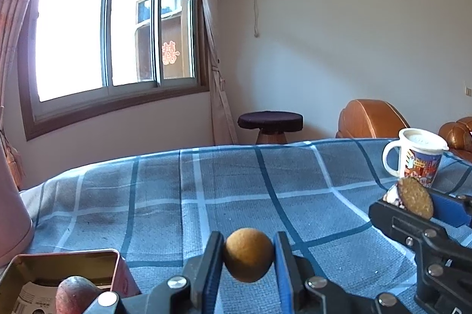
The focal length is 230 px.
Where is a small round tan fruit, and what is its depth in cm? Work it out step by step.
Position in the image: (249, 249)
Edges: (224, 245), (270, 264)
Size in the image = sqrt((270 - 224)^2 + (264 - 245)^2) = 50 px
Actual size: about 2.4 cm
Depth = focal length * actual size / size in the image = 230 * 2.4 / 50 = 11.0 cm
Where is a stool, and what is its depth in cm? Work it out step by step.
Position in the image: (272, 124)
Edges: (240, 127), (302, 127)
Size in the image = 302 - 240 = 62 px
Actual size: about 55.9 cm
Depth = focal length * actual size / size in the image = 230 * 55.9 / 62 = 207.4 cm
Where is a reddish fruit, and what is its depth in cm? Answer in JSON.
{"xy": [75, 292], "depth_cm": 12.7}
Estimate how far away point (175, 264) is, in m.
0.23
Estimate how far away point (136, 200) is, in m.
0.31
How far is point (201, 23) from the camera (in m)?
1.91
